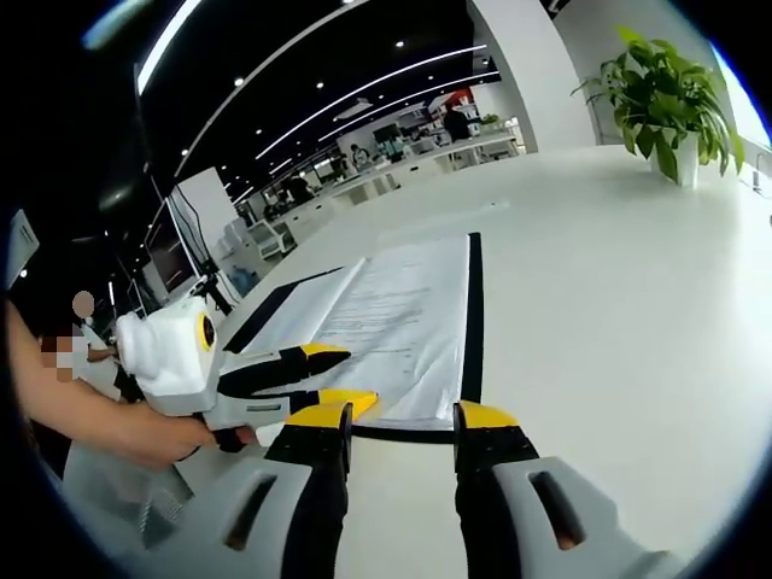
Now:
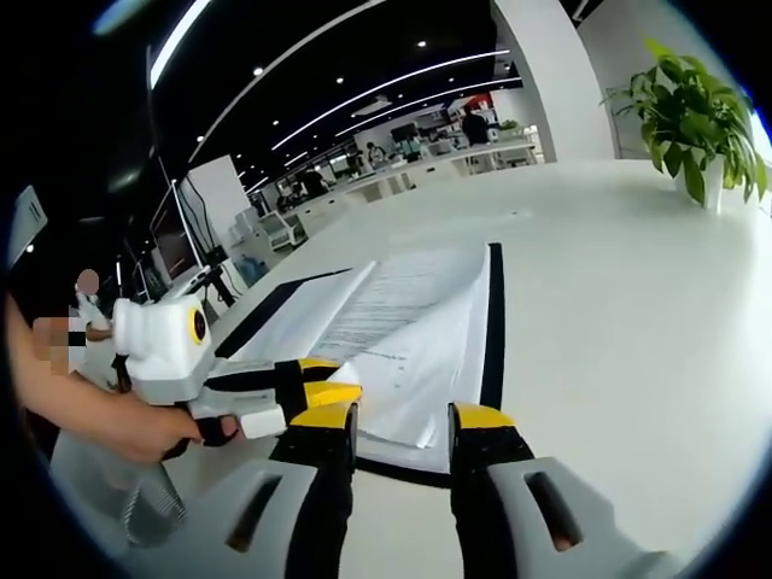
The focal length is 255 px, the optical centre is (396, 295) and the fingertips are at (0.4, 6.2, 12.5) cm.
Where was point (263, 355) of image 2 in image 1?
[267, 350]
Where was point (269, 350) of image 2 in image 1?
[271, 347]
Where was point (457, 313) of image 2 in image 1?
[441, 298]
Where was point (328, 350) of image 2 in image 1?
[328, 338]
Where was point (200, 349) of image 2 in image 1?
[210, 355]
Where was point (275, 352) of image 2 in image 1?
[277, 348]
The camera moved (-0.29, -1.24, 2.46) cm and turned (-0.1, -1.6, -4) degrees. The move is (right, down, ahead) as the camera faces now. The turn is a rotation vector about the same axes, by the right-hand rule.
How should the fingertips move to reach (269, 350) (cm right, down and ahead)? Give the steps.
Match in image 1: (271, 347)
Lens distortion: small
Corrected for the turn = (271, 347) rotated by (0.1, 1.6, 4) degrees = (277, 337)
Disparity in y = 337 - 350 = -13 px
Pixels from centre = 337 - 295 = 42 px
Depth = (focal length * move down - pixels from centre * move ahead) / disparity = (255 * (-1.24) - 42 * 2.46) / (-13) = (-316.2 - 103.32) / (-13) = -419.52 / (-13) = 32.3 cm
Right of the camera ~ -18.0 cm
Down from the camera ~ 7.8 cm
Offset = (right, down, depth) - fingertips = (-18.0, 7.8, 32.3) - (0.4, 6.2, 12.5) = (-18.4, 1.6, 19.8) cm
Between the fingers? no
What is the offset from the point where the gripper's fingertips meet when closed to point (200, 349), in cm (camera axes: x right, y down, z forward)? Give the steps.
Match in image 1: (210, 355)
Lens distortion: too large to triangulate
Estimated depth ~ 14.4 cm
Right of the camera ~ -14.4 cm
Down from the camera ~ 4.0 cm
Offset = (right, down, depth) - fingertips = (-14.4, 4.0, 14.4) - (0.4, 6.2, 12.5) = (-14.8, -2.2, 1.9) cm
Between the fingers? no
